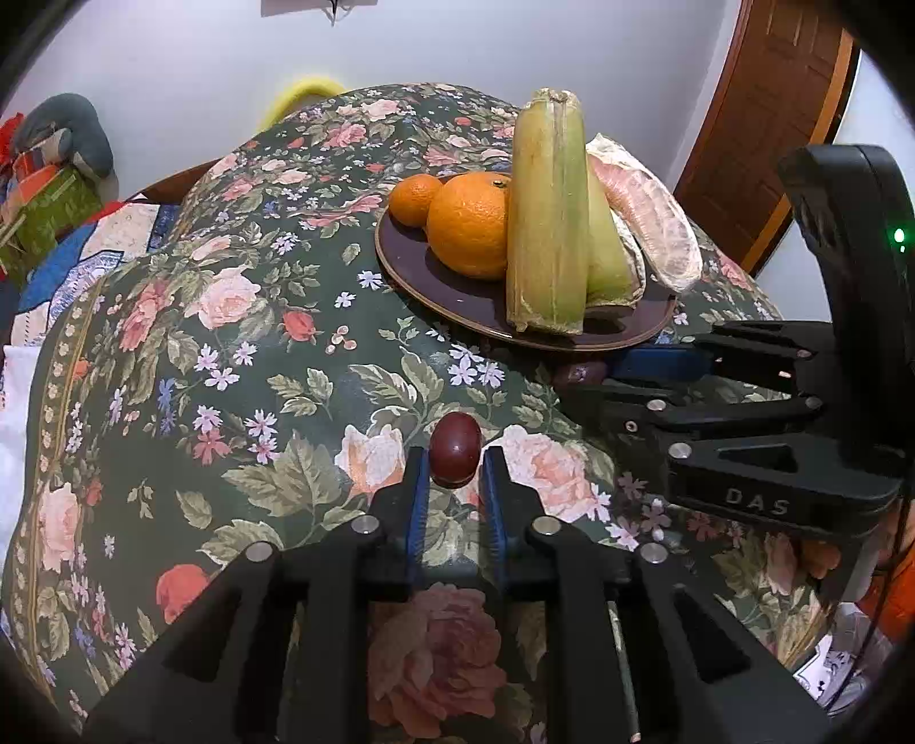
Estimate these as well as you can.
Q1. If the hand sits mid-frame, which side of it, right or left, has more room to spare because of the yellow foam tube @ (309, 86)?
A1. right

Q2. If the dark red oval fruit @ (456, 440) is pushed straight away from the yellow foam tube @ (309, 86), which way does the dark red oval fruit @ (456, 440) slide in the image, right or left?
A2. right

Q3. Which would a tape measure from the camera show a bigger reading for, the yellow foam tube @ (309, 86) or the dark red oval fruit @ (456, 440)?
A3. the yellow foam tube

